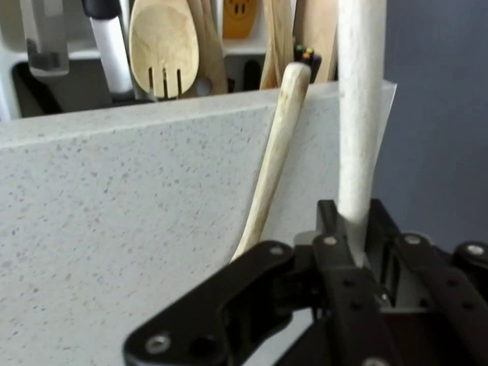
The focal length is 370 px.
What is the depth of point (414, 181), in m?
0.58
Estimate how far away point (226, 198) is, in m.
0.32
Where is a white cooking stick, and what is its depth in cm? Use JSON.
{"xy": [296, 79], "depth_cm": 29.5}
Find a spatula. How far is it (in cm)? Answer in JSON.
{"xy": [162, 29], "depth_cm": 32.9}
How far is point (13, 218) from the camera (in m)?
0.22
